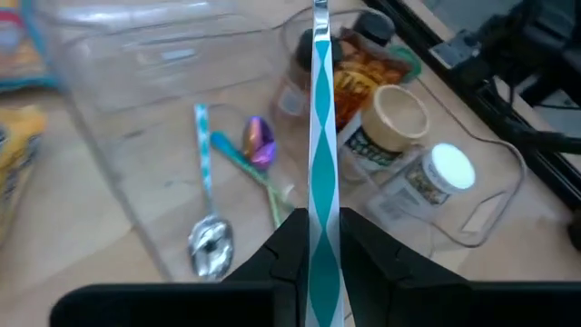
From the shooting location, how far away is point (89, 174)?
0.828 ft

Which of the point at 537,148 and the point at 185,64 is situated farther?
the point at 537,148

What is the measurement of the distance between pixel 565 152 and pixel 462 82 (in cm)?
18.7

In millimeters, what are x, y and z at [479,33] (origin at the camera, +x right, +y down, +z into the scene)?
(323, -231, 503)

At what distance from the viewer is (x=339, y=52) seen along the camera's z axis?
27.8cm

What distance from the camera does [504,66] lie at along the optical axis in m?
0.473

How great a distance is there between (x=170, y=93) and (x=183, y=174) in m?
0.100

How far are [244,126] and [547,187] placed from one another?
0.526 meters

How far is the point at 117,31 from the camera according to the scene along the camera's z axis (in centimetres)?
33.3

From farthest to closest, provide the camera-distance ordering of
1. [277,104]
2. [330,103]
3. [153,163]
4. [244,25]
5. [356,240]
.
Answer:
[244,25] > [277,104] > [153,163] > [330,103] > [356,240]

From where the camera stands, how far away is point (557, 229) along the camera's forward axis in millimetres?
456

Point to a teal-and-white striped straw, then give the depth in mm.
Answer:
(320, 136), 111 mm

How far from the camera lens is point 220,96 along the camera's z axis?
13.43 inches

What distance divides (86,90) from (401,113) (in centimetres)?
30.4

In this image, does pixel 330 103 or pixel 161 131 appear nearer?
pixel 330 103

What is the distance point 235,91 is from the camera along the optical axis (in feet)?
1.159

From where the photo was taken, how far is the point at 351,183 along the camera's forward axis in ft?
1.050

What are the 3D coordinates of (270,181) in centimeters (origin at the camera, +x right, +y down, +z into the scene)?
(-2.4, 1.5, 31.2)
